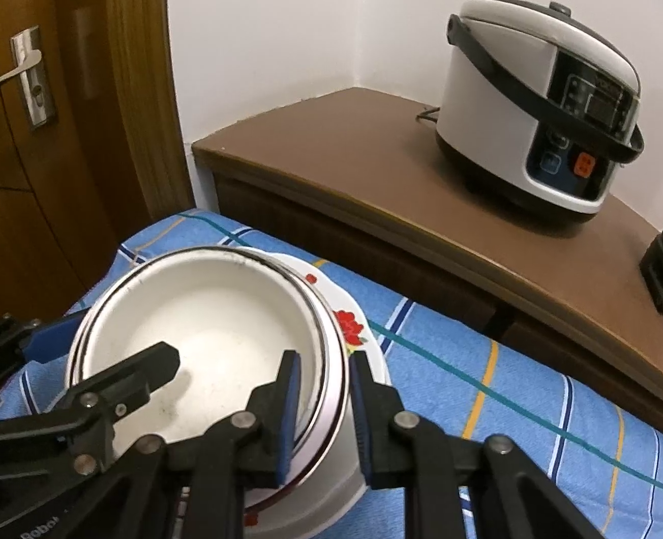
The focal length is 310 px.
Locate a blue checked cloth with one point. Format: JSON
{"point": [508, 383]}
How much distance separates the camera from the rice cooker, in m? Format: JSON
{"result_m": 0.173}
Determine whether the spot at column 475, row 326 is positioned at a distance of less than 0.1m from the camera. Format: JSON
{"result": false}
Checking: how far is the spot at column 291, row 15 from the wooden cabinet at column 330, row 153, in m? Format: JSON
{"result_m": 0.241}
Given the spot at column 342, row 490 and the spot at column 103, row 98, return the one farther from the camera. Format: JSON
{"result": "spot at column 103, row 98"}
